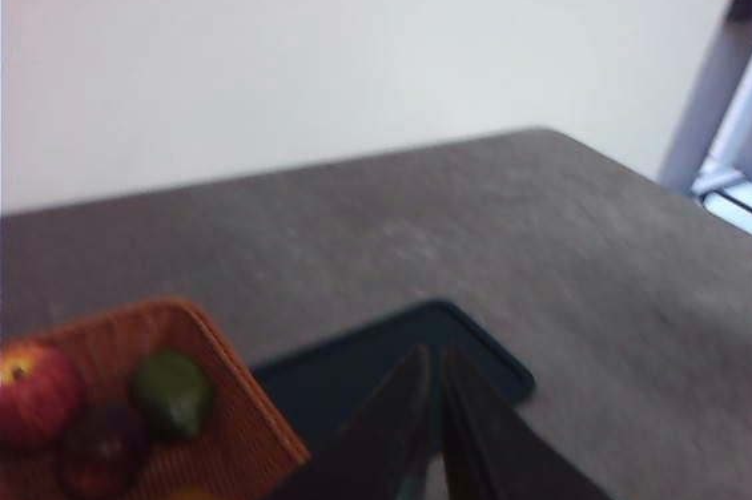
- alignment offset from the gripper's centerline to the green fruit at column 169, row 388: Left 20 cm, then down 21 cm.
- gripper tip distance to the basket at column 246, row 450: 39 cm.
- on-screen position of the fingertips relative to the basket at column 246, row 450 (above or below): Above.
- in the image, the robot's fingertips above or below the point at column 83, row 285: Below.
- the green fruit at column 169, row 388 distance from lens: 46 cm.
